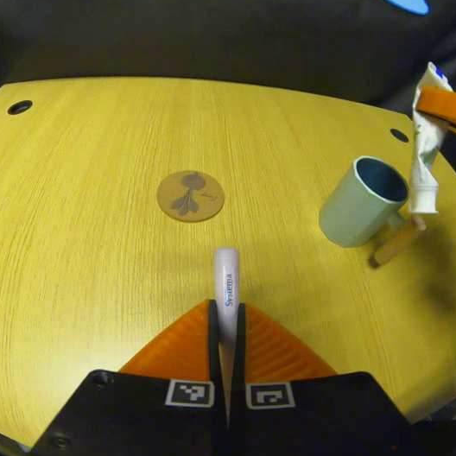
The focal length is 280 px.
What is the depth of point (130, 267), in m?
0.268
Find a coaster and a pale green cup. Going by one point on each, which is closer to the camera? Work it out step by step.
Coaster: at (191, 193), depth ≈ 35.9 cm
Pale green cup: at (367, 197), depth ≈ 26.3 cm
Depths: 26.3 < 35.9
Answer: pale green cup
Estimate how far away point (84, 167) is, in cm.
34.8
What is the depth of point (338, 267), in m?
0.315
